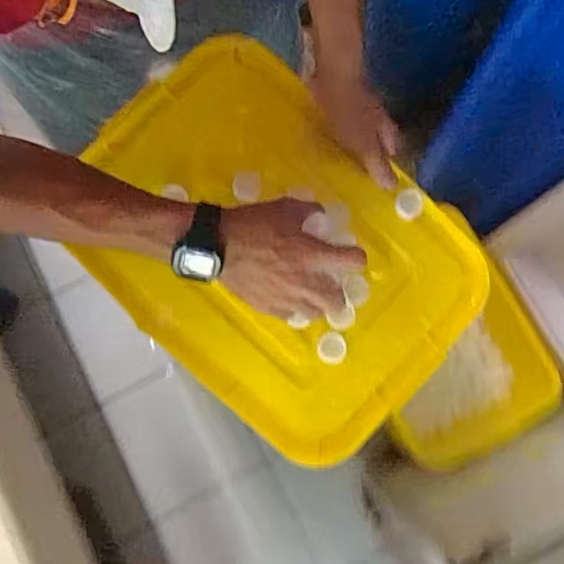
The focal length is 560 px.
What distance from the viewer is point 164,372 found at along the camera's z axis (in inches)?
57.04

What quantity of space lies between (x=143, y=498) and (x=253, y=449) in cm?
28.7

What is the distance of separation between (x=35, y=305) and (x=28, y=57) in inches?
36.55

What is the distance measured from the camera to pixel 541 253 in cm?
96.1

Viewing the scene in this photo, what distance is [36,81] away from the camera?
636mm

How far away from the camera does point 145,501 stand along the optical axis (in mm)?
1292

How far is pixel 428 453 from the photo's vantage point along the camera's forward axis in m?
1.034

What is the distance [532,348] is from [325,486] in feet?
2.223

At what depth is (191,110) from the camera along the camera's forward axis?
1.915 ft

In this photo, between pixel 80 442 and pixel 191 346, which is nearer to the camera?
pixel 191 346

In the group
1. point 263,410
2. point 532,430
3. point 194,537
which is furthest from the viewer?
point 194,537

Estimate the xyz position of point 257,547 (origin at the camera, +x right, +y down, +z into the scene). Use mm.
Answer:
(-60, 642, 1354)

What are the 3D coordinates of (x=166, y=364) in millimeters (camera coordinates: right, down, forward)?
(-300, 214, 1455)

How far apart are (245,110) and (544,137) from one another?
0.493m

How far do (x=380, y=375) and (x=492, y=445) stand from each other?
1.736 ft

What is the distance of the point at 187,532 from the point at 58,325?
59.1 centimetres

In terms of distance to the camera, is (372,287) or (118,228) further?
(372,287)

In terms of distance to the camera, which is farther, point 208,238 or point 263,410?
point 263,410

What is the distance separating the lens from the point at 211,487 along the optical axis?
1.348 meters

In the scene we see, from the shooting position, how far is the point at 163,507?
4.261 feet

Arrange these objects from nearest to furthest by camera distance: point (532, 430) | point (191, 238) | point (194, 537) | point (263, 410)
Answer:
1. point (191, 238)
2. point (263, 410)
3. point (532, 430)
4. point (194, 537)

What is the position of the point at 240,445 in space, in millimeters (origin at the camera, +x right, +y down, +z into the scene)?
(-104, 412, 1412)

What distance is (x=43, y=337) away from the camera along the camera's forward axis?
55.38 inches
